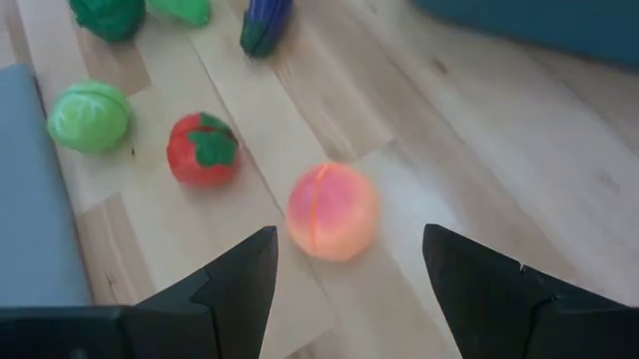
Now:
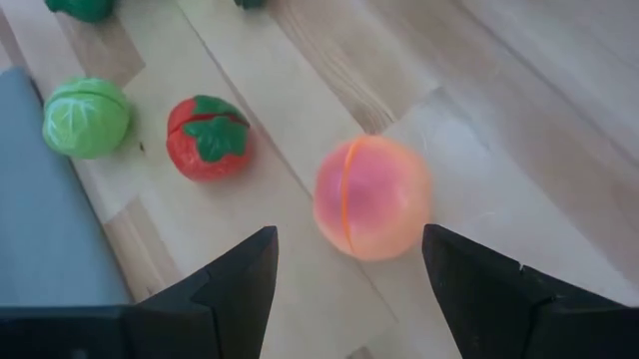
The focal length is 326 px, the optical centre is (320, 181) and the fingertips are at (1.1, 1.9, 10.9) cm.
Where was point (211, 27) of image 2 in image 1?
[218, 66]
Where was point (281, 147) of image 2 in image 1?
[261, 166]
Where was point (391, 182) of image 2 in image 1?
[352, 197]
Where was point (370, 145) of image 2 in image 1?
[338, 169]
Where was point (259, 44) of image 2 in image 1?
[257, 86]
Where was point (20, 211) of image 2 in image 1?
out of view
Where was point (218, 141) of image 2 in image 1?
[213, 150]
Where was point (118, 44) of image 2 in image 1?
[129, 64]
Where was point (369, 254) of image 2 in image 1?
[328, 256]
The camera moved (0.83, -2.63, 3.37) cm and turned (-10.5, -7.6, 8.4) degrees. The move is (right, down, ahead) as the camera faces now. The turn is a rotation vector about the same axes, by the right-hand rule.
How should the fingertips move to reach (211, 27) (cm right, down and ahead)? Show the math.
In image 1: (218, 66)
Lens distortion: small
Corrected for the turn = (218, 66) rotated by (10.5, 7.6, -8.4) degrees = (237, 14)
Parallax in x = 237 − 211 = 26 px
Pixels from centre = 237 − 320 = -83 px
Depth = (focal length × move right − pixels from centre × move ahead) ÷ parallax = (326 × 0.83 − (-83) × 3.37) ÷ 26 = (270.58 − (-279.71)) ÷ 26 = 550.29 ÷ 26 = 21.2 cm
Right of the camera ≈ -7.2 cm
Down from the camera ≈ -10.2 cm
Offset = (right, down, depth) − fingertips = (-7.2, -10.2, 21.2) − (1.1, 1.9, 10.9) = (-8.3, -12.1, 10.3) cm
Is that point where the fingertips would close? no
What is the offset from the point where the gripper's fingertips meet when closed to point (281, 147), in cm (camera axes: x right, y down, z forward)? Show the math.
In image 1: (261, 166)
Lens distortion: small
Corrected for the turn = (261, 166) rotated by (10.5, 7.6, -8.4) degrees = (298, 112)
Parallax in y = 112 − 147 = -35 px
Pixels from centre = 112 − 181 = -69 px
Depth = (focal length × move down − pixels from centre × move ahead) ÷ parallax = (326 × (-2.63) − (-69) × 3.37) ÷ (-35) = (-857.38 − (-232.53)) ÷ (-35) = -624.85 ÷ (-35) = 17.9 cm
Right of the camera = (x − centre x) × depth ÷ focal length = (281 − 320) × 17.9 ÷ 326 = -2.1 cm
Down from the camera = (y − centre y) × depth ÷ focal length = (147 − 181) × 17.9 ÷ 326 = -1.9 cm
Offset = (right, down, depth) − fingertips = (-2.1, -1.9, 17.9) − (1.1, 1.9, 10.9) = (-3.2, -3.8, 7.0) cm
Is that point where the fingertips would close? no
